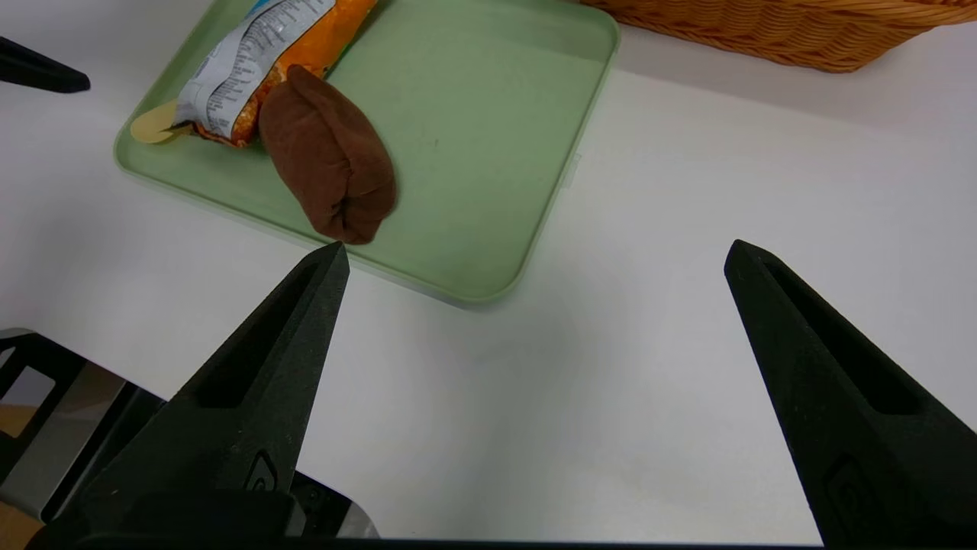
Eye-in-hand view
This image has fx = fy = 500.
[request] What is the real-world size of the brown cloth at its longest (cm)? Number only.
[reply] 12.4
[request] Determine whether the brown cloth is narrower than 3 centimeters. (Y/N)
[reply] N
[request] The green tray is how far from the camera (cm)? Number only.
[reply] 40.6
